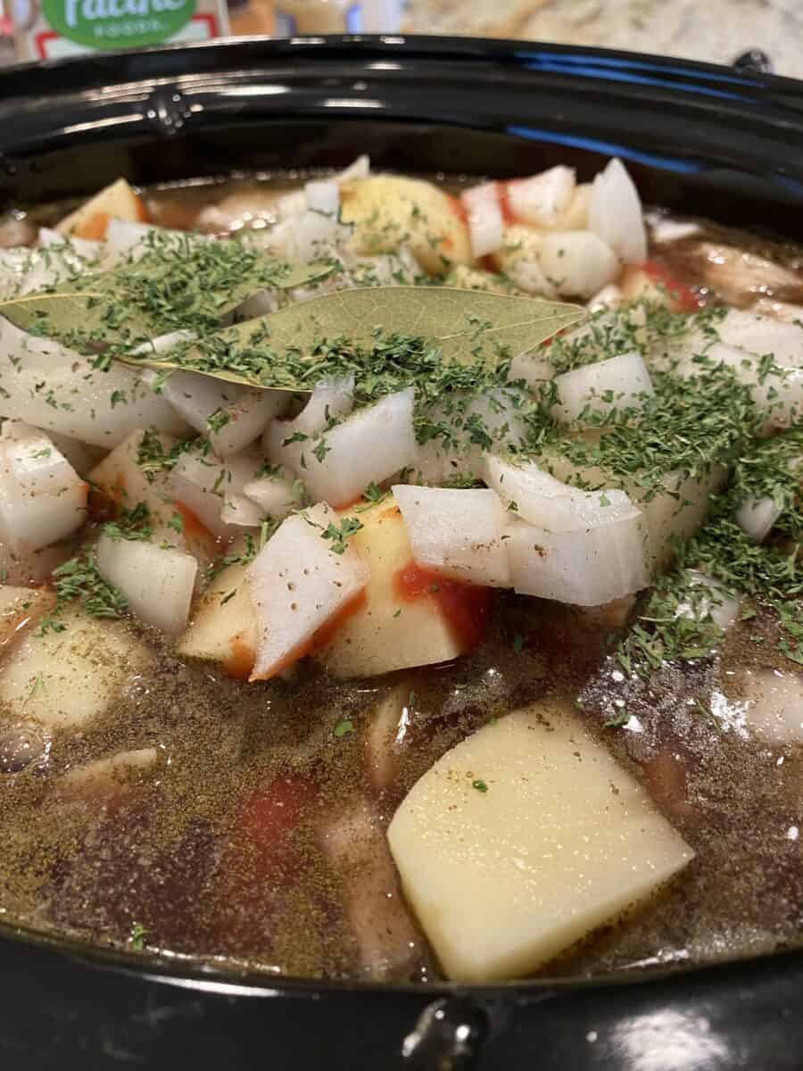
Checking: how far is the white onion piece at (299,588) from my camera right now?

7.3 inches

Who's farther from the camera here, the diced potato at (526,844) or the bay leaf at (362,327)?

the bay leaf

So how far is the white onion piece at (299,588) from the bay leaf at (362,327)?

1.8 inches

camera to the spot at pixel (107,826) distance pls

7.1 inches

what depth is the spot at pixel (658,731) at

7.4 inches

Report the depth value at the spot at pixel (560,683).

7.6 inches

